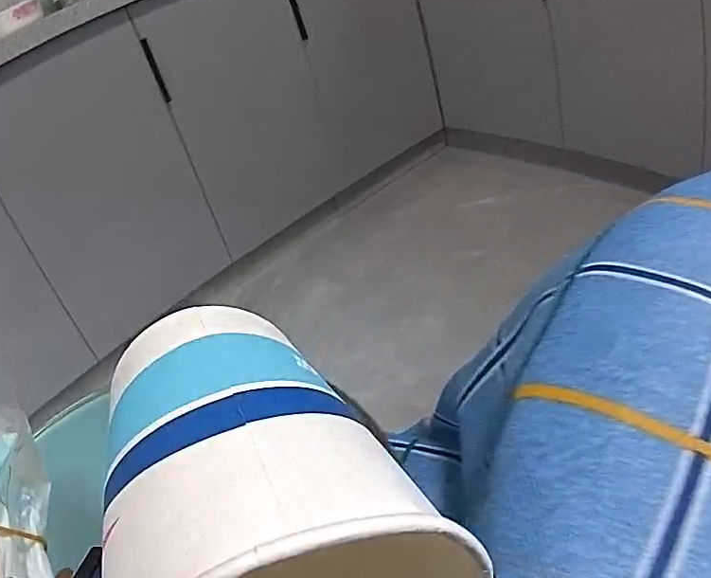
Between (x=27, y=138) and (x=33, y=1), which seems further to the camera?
(x=33, y=1)

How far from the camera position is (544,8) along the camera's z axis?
4.305ft

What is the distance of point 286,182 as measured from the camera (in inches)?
56.14

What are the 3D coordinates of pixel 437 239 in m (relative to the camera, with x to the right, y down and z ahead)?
(0.204, -0.126, 1.443)

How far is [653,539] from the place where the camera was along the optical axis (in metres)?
0.14

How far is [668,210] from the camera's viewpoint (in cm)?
27.2

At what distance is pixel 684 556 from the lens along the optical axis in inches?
5.21

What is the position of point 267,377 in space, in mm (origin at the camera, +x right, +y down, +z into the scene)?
(-16, 16, 105)

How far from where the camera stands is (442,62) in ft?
5.40

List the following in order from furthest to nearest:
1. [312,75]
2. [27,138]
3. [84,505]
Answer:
1. [312,75]
2. [27,138]
3. [84,505]

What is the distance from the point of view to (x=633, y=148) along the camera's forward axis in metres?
1.38

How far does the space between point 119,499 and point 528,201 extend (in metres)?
1.53

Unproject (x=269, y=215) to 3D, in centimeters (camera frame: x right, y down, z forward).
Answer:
(-20.6, -18.2, 142.0)

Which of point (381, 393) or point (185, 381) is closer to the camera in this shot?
point (185, 381)

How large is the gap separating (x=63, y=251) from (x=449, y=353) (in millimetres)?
783

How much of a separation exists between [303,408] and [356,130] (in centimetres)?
151.2

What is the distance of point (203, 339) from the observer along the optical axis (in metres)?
0.12

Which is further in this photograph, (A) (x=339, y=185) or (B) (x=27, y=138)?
(A) (x=339, y=185)

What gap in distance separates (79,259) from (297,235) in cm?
60.6

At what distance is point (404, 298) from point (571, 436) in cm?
111.0

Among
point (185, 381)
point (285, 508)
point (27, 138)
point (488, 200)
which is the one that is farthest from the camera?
point (488, 200)

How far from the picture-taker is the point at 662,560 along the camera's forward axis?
133mm

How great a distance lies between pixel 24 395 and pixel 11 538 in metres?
1.07
